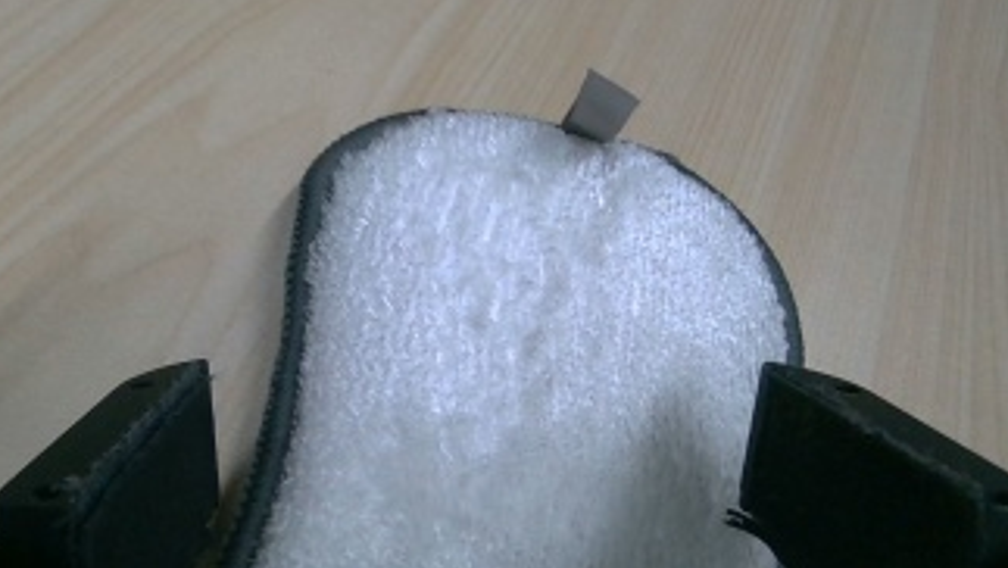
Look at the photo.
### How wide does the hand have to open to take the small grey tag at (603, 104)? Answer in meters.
A grasp on the small grey tag at (603, 104) requires a jaw opening of about 0.012 m.

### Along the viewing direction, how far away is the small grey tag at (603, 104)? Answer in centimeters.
The small grey tag at (603, 104) appears at a camera distance of 13.6 cm.

